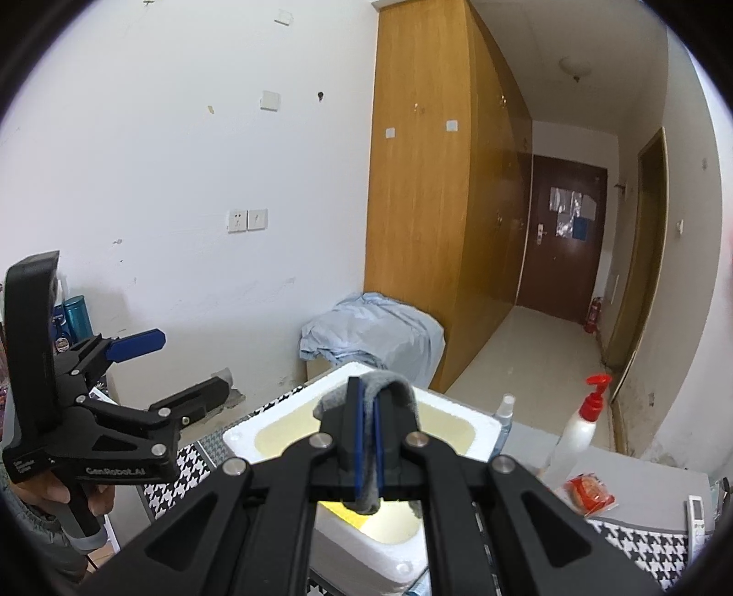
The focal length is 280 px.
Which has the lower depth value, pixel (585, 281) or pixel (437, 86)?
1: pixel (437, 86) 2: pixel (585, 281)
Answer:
1
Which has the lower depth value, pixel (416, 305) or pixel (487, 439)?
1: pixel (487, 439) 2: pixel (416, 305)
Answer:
1
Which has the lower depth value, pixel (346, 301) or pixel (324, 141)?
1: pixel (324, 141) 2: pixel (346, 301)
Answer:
1
